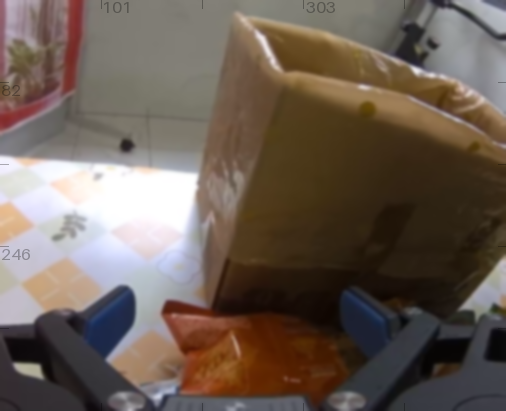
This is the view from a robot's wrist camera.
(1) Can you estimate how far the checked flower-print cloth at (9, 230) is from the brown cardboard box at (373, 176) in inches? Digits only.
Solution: 11.5
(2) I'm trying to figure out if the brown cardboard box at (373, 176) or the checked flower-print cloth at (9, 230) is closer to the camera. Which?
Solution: brown cardboard box
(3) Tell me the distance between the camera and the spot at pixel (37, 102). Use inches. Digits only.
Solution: 36.1
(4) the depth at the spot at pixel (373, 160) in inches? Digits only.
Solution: 7.5
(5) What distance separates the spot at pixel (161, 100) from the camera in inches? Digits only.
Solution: 55.6
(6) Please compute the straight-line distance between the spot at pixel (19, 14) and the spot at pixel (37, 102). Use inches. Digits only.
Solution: 11.2
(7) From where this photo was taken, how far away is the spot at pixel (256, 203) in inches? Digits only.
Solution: 7.9
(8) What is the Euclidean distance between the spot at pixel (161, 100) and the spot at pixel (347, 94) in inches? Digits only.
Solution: 53.7
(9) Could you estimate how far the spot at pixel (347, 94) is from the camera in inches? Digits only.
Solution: 6.5
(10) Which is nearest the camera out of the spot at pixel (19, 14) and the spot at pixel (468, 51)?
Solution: spot at pixel (19, 14)
